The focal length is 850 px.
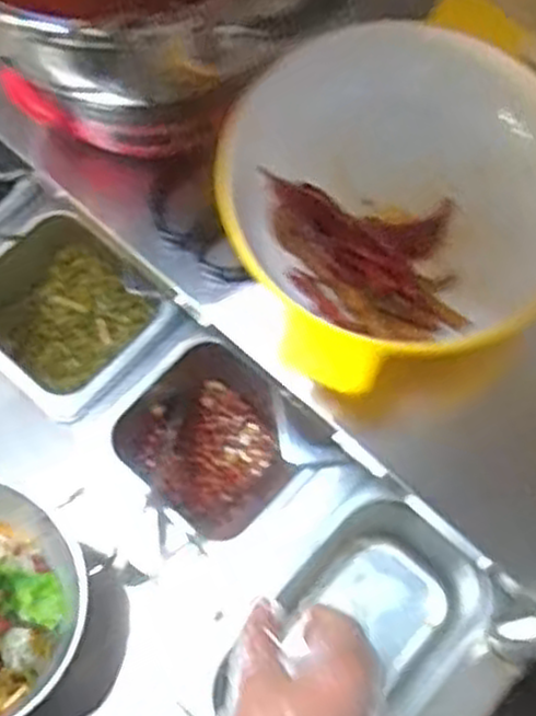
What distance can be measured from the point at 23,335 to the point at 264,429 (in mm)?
255

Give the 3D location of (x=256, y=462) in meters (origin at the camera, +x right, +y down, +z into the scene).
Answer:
(-0.011, 0.101, 0.815)

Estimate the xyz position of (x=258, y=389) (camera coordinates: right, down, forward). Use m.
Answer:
(-0.009, 0.031, 0.831)

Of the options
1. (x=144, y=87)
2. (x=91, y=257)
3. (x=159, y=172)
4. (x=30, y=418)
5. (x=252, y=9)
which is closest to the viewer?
(x=252, y=9)

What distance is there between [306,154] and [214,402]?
331 mm

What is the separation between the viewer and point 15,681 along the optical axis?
0.591m

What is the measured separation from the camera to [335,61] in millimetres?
528

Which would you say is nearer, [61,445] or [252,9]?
[252,9]

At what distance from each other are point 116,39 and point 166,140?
11.0 cm

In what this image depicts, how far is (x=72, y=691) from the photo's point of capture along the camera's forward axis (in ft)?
2.337

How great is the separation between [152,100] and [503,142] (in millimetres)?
218

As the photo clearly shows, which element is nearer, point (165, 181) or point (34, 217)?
point (165, 181)

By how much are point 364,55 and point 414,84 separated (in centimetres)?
3.4

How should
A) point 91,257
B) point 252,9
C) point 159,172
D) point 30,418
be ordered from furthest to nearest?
point 30,418, point 91,257, point 159,172, point 252,9

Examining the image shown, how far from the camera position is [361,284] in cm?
51.6

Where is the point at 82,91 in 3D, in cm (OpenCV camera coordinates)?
(-11.0, -15.7, 52.8)

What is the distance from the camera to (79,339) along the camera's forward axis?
0.853m

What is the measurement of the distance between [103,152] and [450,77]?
238 millimetres

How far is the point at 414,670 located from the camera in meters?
0.713

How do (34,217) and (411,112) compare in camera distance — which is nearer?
(411,112)

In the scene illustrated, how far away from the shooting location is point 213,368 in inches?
32.26

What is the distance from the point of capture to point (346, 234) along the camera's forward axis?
1.697 feet

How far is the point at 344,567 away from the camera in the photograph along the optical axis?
2.515 feet
